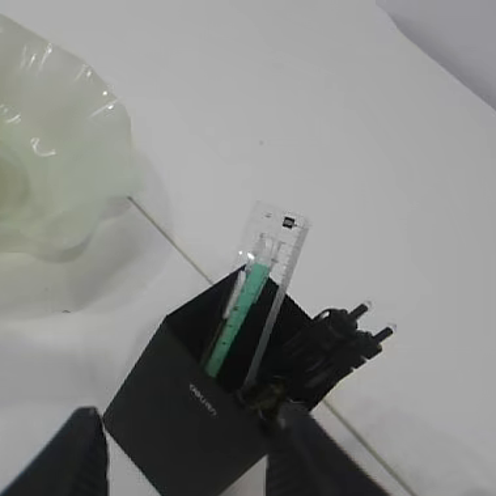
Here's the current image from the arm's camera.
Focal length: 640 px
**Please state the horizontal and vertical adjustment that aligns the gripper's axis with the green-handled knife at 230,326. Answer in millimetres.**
right: 27 millimetres; down: 83 millimetres

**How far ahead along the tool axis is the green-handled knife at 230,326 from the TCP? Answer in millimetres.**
196 millimetres

